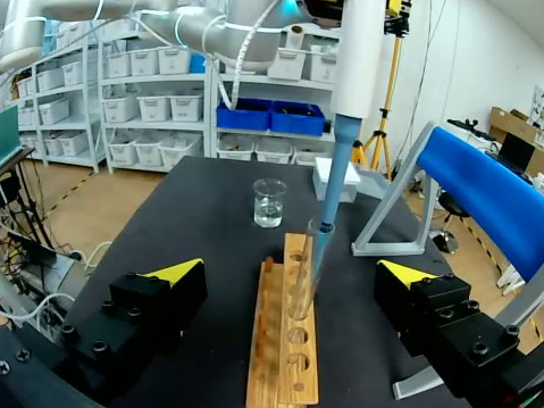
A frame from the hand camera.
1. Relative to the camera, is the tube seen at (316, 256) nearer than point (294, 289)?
Yes
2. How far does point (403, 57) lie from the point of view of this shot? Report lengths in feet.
6.0 feet
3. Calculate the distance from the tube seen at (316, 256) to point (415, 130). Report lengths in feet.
8.9 feet
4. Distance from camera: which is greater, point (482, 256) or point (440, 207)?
Point (440, 207)
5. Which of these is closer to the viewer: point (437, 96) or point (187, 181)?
Point (187, 181)
